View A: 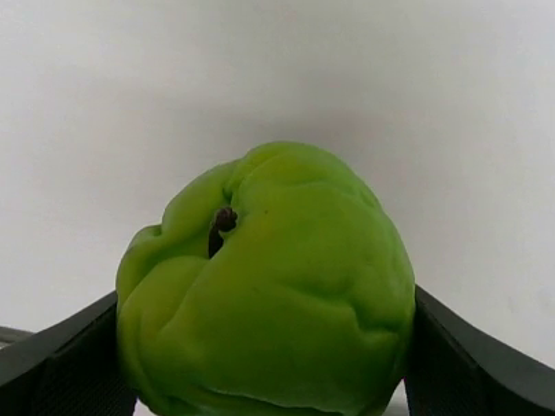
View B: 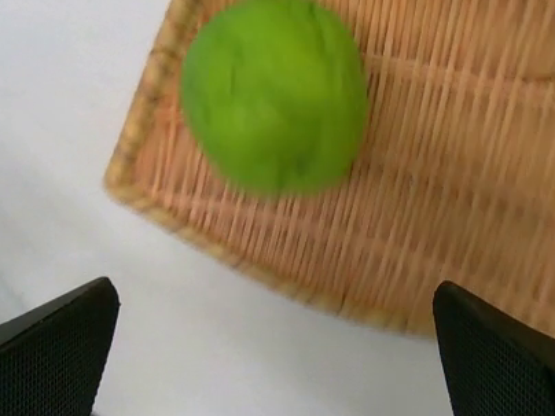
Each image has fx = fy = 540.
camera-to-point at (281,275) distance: 25.2 cm
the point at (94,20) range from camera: 28.5 cm
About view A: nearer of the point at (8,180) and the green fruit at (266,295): The green fruit at (266,295)
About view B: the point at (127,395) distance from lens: 35.7 cm
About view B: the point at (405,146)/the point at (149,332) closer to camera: The point at (405,146)
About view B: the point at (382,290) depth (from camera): 23.7 cm
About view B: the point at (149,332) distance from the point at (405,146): 20.0 cm
